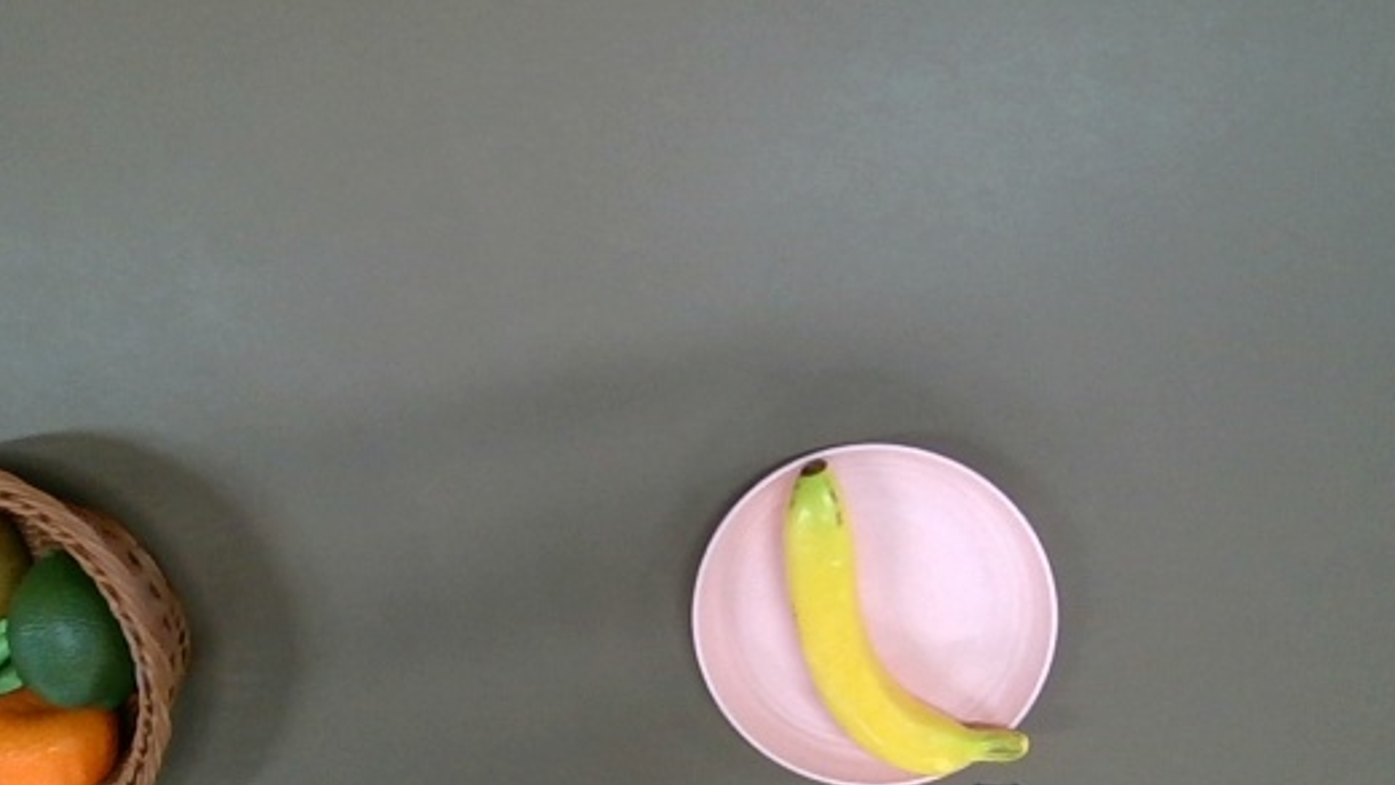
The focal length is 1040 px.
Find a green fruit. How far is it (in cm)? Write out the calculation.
Pixel: (70, 655)
Edge pixels: (23, 580), (108, 707)
Span in pixels = √((108 - 23)² + (707 - 580)²) = 153 px
Actual span ≈ 8.2 cm
Distance from the camera = focal length · actual span / span in pixels = 1040 · 8.2 / 153 = 55.7 cm
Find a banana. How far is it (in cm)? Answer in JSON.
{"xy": [903, 732], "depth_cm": 56.4}
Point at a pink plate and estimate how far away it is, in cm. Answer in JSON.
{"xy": [957, 588], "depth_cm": 57.6}
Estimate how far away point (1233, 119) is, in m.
0.529
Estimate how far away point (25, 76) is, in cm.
57.2
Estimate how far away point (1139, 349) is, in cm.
55.3
